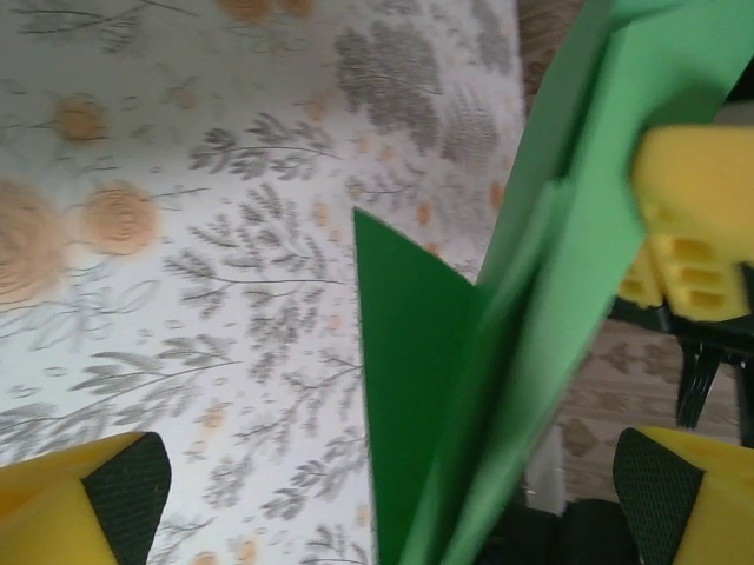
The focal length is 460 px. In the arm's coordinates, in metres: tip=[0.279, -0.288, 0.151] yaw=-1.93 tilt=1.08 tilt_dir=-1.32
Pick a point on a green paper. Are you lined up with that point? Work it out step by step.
Green paper: pixel (655, 93)
Spot straight below the gripper: (389, 451)
Gap right in the picture ~ 0.046 m
Gap up in the picture ~ 0.081 m
Picture right, in the arm's axes = (cos(yaw), sin(yaw)) = (cos(-1.93), sin(-1.93)) = (-0.352, -0.936)
Picture up, in the arm's axes = (-sin(yaw), cos(yaw)) = (0.936, -0.352)
Move = gap right * picture right + gap up * picture up = 0.046 * (-0.352, -0.936) + 0.081 * (0.936, -0.352) = (0.060, -0.072) m
New position = tip + move = (0.279, -0.288) + (0.060, -0.072) = (0.339, -0.360) m
Length of the move = sqrt(0.060**2 + (-0.072)**2) = 0.094 m
Lined up (within 0.02 m)? 0.094 >= 0.02, so no
